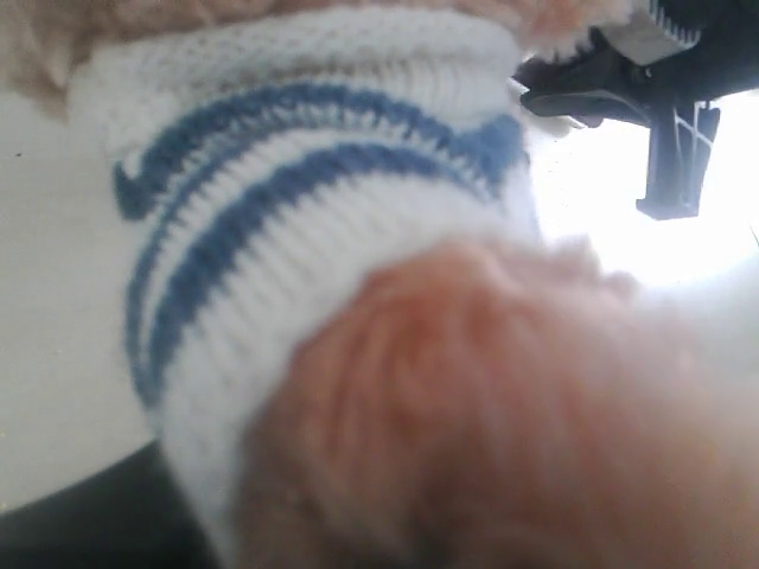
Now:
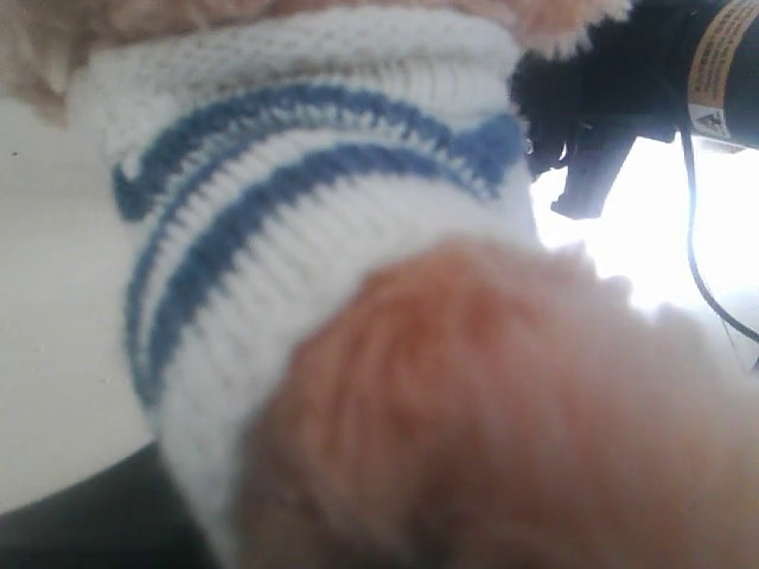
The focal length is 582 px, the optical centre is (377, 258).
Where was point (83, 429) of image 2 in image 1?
[105, 428]
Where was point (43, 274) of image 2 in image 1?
[54, 274]
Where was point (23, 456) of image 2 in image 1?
[46, 459]
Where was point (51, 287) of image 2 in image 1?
[64, 287]
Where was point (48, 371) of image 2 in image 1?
[65, 372]
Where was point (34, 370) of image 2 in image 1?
[52, 372]
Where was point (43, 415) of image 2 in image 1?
[63, 416]
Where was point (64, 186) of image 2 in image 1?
[70, 183]
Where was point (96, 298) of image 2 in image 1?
[110, 295]
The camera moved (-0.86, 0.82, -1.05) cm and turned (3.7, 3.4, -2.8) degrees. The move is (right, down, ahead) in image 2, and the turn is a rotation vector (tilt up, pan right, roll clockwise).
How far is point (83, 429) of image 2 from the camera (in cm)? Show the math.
Same point in image 1: (105, 428)
Lens distortion: small
Corrected for the turn = (105, 428) rotated by (-3.7, -3.4, 2.8) degrees = (46, 460)
Parallax in x = 46 − 83 = -37 px
Pixels from centre = 46 − 377 = -331 px
Depth = (focal length × move right − pixels from centre × move ahead) / parallax = (582 × (-0.86) − (-331) × (-1.05)) / (-37) = (-500.52 − 347.55) / (-37) = -848.07 / (-37) = 22.9 cm
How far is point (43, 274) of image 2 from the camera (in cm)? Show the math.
Same point in image 1: (54, 274)
Lens distortion: small
Corrected for the turn = (54, 274) rotated by (-3.7, -3.4, 2.8) degrees = (5, 296)
Parallax in x = 5 − 43 = -38 px
Pixels from centre = 5 − 377 = -372 px
Depth = (focal length × move right − pixels from centre × move ahead) / parallax = (582 × (-0.86) − (-372) × (-1.05)) / (-38) = (-500.52 − 390.6) / (-38) = -891.12 / (-38) = 23.5 cm
